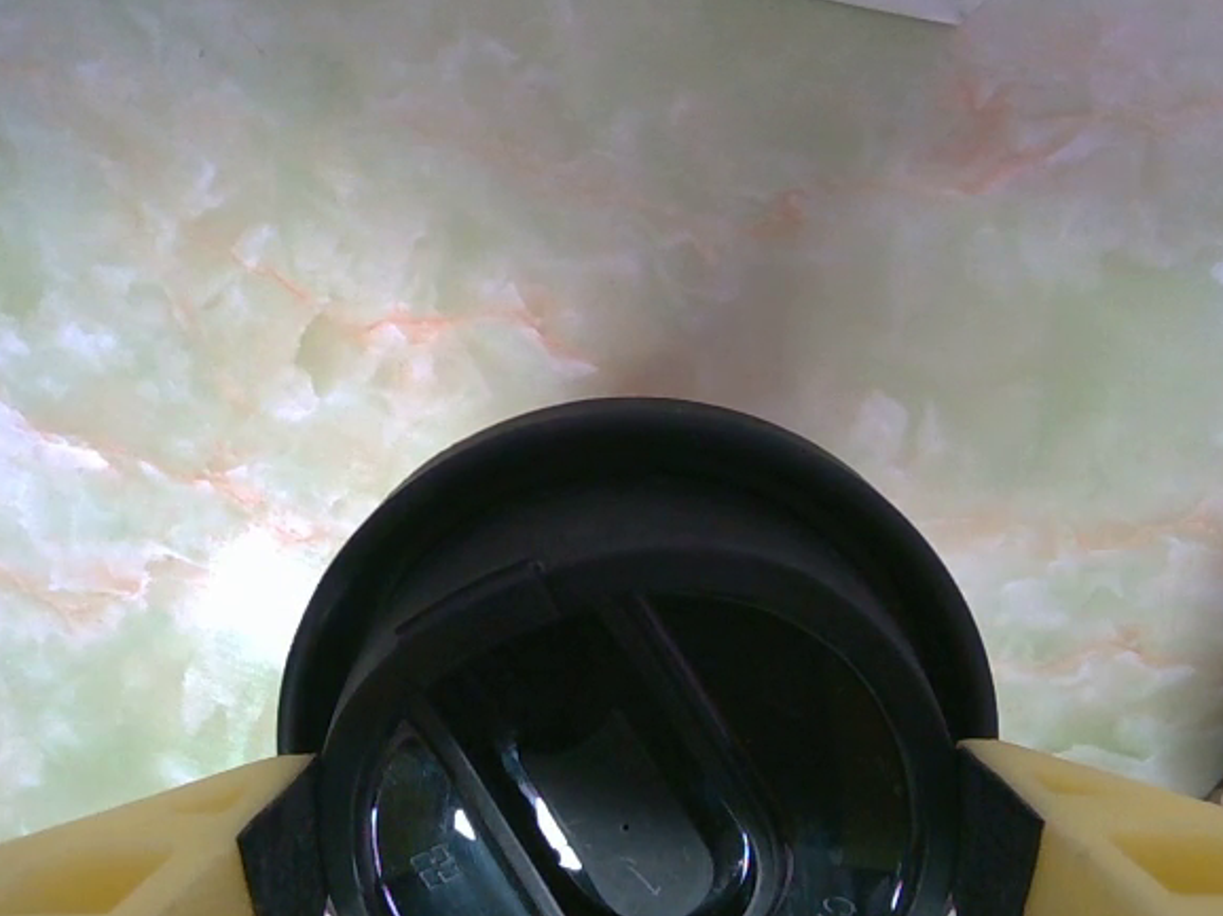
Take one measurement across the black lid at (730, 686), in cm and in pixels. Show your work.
Actual size ~ 8.4 cm
Edge pixels: (284, 686), (991, 686)
Size in pixels = 991 - 284 = 707 px
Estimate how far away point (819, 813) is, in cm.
8.8
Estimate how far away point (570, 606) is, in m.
0.078
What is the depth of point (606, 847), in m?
0.089
